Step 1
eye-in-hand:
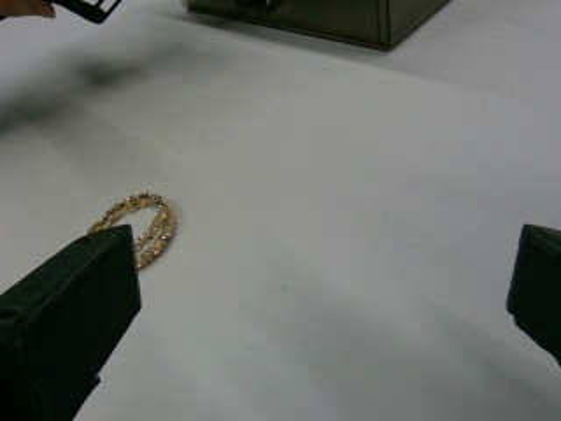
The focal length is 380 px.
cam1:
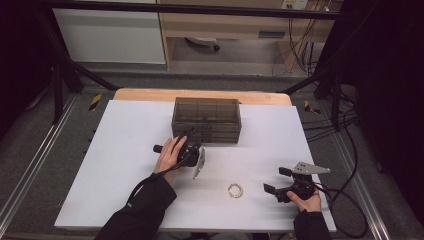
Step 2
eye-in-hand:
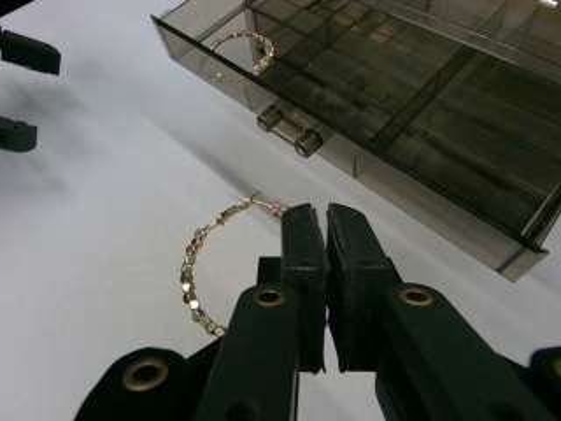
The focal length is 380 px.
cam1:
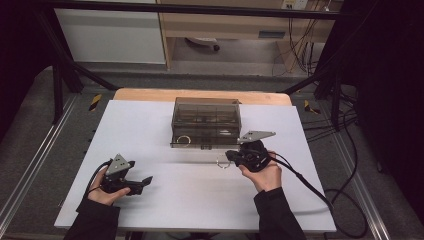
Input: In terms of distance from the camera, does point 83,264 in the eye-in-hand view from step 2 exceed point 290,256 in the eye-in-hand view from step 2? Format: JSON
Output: {"estimate": true}
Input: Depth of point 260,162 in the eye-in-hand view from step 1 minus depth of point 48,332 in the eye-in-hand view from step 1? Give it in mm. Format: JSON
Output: {"estimate_mm": 137}
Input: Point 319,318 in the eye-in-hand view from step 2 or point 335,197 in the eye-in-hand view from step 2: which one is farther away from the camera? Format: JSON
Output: {"estimate": "point 335,197 in the eye-in-hand view from step 2"}
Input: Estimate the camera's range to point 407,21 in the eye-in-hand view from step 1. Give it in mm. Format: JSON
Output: {"estimate_mm": 235}
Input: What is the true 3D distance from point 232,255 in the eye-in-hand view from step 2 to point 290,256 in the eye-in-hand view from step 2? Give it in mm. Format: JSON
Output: {"estimate_mm": 165}
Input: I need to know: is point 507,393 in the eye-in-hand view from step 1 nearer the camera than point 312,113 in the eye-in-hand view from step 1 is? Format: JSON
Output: {"estimate": true}
